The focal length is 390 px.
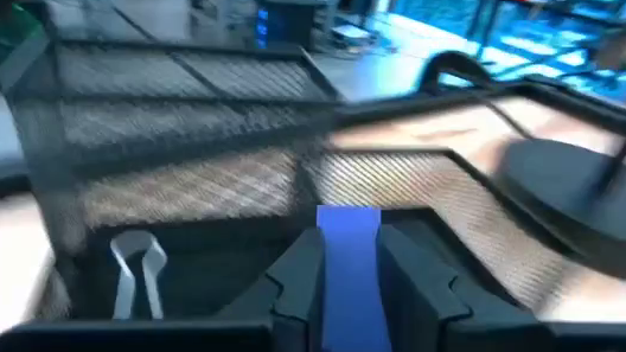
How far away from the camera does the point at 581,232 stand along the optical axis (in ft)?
0.772

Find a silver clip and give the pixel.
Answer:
(125, 294)

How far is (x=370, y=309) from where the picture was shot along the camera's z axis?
84 millimetres

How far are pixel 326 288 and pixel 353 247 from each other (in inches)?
0.58

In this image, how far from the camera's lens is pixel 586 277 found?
0.230 meters

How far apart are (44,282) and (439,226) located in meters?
0.218

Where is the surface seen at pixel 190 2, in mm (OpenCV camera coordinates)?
(-1136, -1604, 3572)

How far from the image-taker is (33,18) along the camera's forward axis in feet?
6.750

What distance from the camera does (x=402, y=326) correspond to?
0.262ft

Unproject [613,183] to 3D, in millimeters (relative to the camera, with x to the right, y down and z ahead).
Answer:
(218, 5, 273)

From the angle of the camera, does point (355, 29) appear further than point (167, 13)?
Yes

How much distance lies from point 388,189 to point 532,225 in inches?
3.98

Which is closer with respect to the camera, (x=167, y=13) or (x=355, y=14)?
(x=167, y=13)

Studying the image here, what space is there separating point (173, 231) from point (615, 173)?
30.0 centimetres

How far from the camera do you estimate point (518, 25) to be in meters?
3.787

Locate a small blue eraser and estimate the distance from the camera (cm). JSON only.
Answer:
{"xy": [350, 274], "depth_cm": 9.1}

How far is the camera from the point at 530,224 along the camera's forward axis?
259 millimetres

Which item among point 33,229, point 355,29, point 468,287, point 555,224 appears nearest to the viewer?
point 468,287

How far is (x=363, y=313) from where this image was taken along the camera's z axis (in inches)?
3.28
